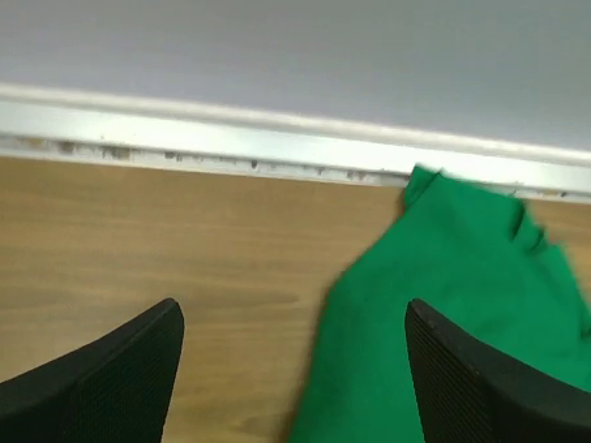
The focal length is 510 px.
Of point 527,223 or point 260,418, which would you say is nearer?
point 260,418

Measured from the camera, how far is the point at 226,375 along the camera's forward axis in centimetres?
28.0

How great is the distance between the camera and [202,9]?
219 millimetres

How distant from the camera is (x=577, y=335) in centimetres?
32.8

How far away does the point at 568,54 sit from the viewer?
0.787 ft

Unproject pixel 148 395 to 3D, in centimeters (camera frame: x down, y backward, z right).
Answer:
(4.1, -11.8, -3.4)

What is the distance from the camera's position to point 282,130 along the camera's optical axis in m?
0.315

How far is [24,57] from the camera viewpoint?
261mm

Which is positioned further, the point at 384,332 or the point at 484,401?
the point at 384,332

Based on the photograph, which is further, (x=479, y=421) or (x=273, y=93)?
(x=273, y=93)

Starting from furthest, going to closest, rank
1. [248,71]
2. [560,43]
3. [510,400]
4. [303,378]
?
[303,378] → [248,71] → [560,43] → [510,400]

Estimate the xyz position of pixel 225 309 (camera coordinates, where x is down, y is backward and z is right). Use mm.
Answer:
(50, -287, -39)

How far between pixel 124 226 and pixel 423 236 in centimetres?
17.6

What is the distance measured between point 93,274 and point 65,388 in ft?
0.677

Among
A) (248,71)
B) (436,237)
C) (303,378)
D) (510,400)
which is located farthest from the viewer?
(436,237)

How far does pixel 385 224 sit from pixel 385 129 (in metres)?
0.061

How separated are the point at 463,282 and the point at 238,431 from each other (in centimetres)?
16.2

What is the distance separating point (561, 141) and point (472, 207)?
8.1cm

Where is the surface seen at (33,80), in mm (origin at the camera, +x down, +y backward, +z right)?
(-76, -281, -141)

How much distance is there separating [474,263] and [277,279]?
12.6cm

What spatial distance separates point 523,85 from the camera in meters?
0.270

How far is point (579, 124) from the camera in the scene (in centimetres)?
31.5

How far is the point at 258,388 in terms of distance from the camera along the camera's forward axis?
0.924 feet
